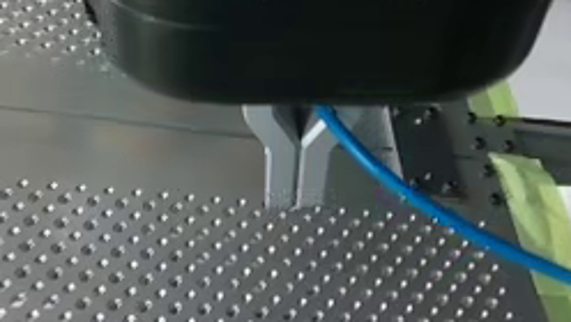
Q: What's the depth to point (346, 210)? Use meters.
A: 0.552 m
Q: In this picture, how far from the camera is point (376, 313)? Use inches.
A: 19.8 in
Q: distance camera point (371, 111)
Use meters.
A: 0.625 m
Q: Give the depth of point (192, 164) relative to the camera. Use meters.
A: 0.539 m
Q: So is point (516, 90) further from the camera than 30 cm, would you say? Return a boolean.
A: true
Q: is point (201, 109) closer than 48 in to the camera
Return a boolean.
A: true
